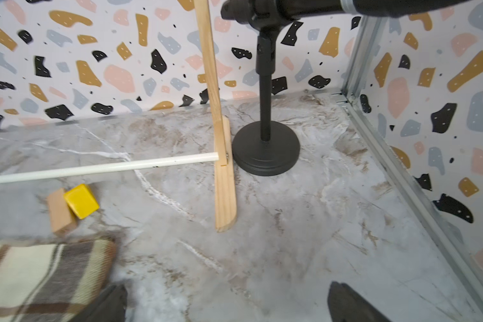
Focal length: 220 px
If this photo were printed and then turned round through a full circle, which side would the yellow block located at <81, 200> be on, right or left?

left

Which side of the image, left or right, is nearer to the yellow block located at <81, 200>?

left

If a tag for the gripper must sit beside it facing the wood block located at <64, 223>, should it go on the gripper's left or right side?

left

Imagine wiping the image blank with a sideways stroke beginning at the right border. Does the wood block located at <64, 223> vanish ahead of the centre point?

no

